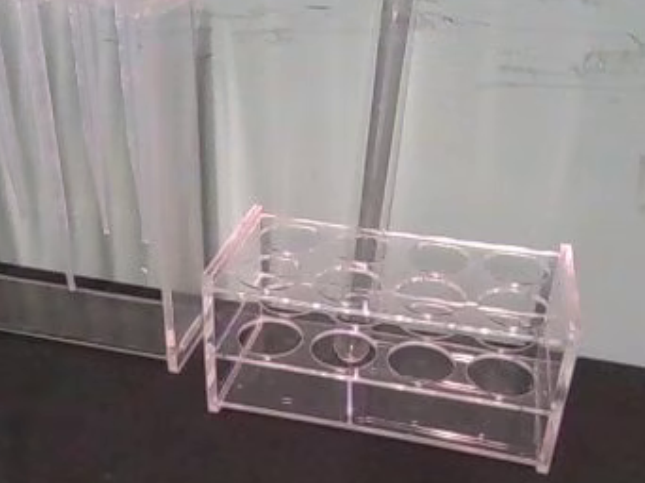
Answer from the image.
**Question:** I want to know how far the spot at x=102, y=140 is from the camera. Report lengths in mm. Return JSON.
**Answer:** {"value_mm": 385}

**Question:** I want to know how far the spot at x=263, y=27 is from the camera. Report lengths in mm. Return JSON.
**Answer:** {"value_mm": 353}

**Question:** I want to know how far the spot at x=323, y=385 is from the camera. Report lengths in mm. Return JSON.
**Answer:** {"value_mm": 351}

